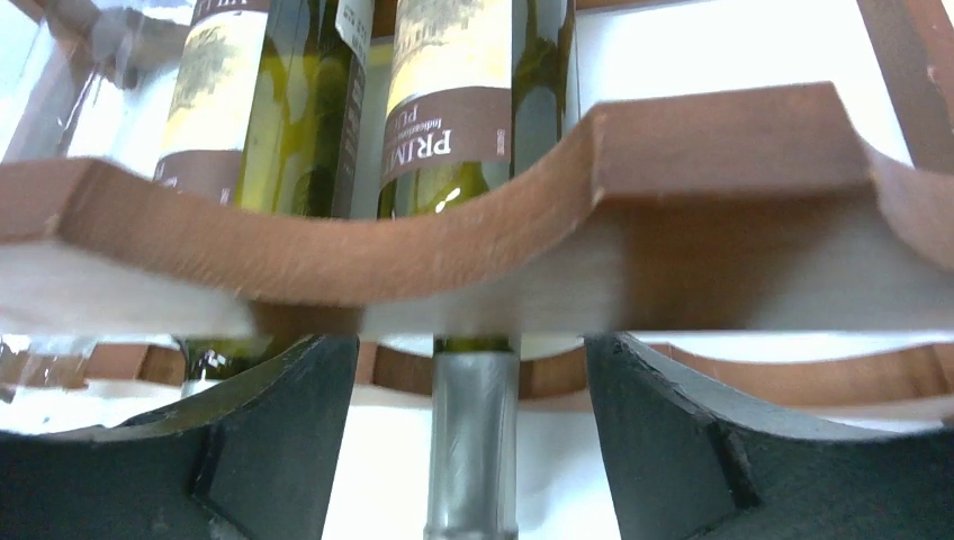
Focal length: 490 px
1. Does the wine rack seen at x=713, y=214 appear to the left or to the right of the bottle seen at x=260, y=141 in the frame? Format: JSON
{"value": "right"}
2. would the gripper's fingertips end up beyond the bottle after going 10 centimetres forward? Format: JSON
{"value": true}
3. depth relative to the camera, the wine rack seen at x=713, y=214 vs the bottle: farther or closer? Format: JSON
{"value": "closer"}
